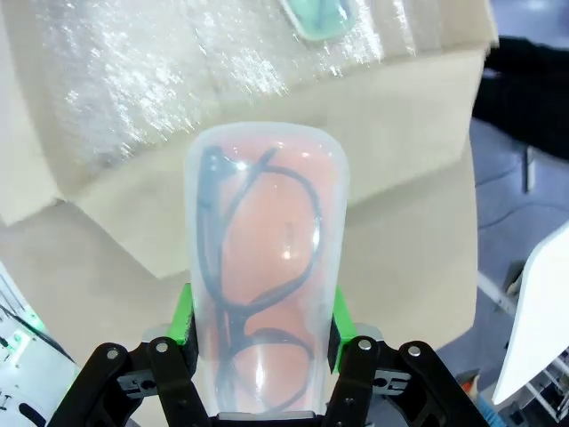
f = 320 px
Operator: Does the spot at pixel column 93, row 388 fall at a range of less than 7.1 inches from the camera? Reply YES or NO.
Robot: YES
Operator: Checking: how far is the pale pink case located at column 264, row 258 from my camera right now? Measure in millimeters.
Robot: Roughly 111 millimeters
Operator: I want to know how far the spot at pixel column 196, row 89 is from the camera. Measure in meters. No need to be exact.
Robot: Roughly 0.27 meters
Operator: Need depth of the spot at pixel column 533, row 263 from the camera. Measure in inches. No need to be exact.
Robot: Roughly 19 inches
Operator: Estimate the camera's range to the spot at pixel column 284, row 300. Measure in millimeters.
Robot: Roughly 115 millimeters
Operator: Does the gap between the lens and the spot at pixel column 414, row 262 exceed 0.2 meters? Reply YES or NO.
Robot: YES
